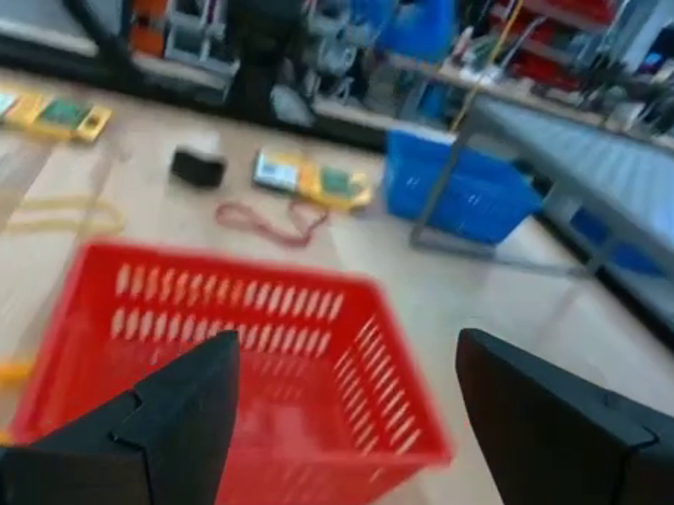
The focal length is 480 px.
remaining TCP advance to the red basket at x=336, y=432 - 0.102 meters
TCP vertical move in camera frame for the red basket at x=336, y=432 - down
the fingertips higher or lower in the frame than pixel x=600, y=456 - higher
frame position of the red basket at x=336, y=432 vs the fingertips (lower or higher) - lower
